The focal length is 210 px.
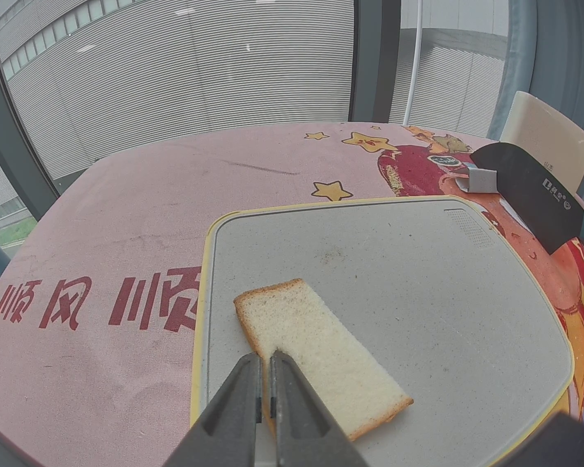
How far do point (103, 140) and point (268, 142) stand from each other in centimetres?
80.1

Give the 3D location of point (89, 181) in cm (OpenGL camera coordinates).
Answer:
(-29.1, 8.3, -23.2)

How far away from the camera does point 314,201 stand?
0.669ft

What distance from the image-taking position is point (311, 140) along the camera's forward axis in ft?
0.963

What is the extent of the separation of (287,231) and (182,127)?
2.419ft

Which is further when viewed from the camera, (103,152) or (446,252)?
(103,152)

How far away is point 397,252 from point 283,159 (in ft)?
0.558

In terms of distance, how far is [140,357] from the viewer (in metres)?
0.087

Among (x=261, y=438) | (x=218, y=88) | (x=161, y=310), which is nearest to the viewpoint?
(x=261, y=438)

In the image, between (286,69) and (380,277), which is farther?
(286,69)

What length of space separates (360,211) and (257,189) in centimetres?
10.1

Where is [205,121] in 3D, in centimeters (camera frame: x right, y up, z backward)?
(-29.2, 39.8, -67.7)

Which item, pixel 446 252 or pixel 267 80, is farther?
pixel 267 80

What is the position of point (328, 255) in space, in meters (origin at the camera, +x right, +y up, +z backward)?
(0.025, -0.014, -0.147)

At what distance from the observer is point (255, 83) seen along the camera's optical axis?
24.84 inches

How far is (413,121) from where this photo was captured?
767 millimetres

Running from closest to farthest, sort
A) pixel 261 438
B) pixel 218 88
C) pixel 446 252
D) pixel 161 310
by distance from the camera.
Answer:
1. pixel 261 438
2. pixel 161 310
3. pixel 446 252
4. pixel 218 88

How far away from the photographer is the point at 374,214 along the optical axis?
18.6 centimetres

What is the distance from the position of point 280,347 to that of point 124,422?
0.086 m

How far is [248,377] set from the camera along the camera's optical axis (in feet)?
0.216

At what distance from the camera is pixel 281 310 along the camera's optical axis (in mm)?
99

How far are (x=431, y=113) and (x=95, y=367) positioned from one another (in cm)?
109.5

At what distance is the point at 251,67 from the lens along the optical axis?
59.4 cm
